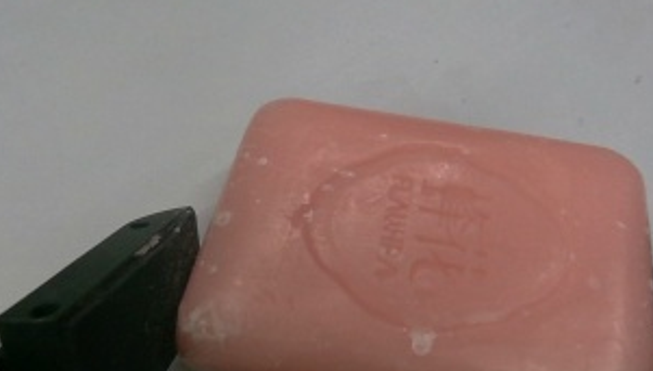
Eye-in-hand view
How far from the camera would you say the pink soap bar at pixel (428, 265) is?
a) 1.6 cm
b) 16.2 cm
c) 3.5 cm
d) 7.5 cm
d)
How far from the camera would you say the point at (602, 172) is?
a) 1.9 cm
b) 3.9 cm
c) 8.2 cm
c)
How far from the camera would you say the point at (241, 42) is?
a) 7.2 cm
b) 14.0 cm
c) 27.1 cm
b)
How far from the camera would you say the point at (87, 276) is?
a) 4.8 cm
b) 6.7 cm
b)
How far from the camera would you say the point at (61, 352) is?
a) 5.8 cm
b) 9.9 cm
a)
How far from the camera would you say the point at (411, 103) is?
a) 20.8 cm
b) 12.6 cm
b)
